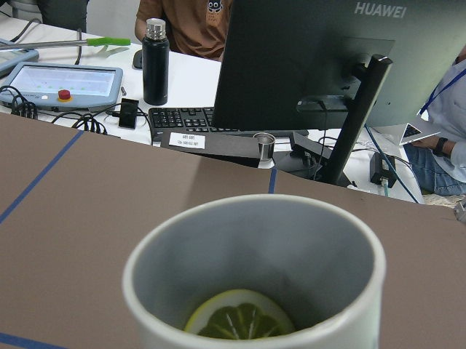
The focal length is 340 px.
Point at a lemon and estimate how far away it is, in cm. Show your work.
Pixel: (237, 314)
Endpoints: (192, 314), (286, 314)
Size in the image = 286 - 192 = 94 px
True size ≈ 4.2 cm
Distance from the camera = focal length × true size / size in the image = 340 × 4.2 / 94 = 15.2 cm
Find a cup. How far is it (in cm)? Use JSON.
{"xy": [296, 250], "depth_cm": 15.0}
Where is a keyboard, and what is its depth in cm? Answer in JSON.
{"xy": [164, 119], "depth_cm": 91.2}
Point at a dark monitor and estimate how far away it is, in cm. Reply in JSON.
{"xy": [293, 52], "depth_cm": 61.8}
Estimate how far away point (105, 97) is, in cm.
91.9
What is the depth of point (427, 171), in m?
1.29
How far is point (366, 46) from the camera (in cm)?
64.5
